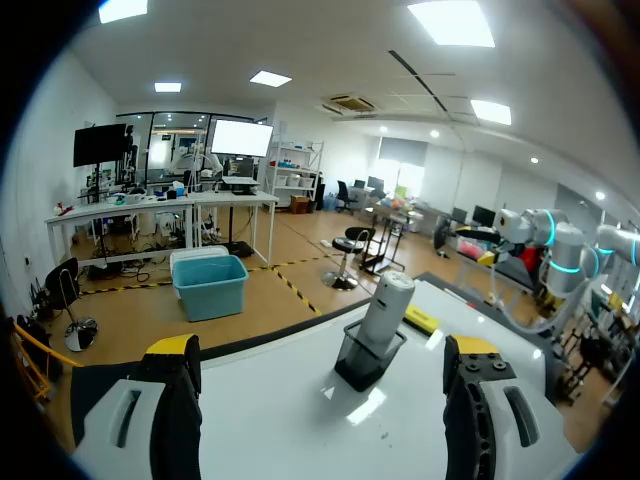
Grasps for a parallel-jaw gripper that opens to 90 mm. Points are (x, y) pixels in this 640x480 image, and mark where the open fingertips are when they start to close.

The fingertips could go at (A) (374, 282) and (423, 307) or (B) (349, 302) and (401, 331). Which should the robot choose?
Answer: A

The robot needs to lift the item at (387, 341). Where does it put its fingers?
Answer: [[368, 287], [416, 305]]

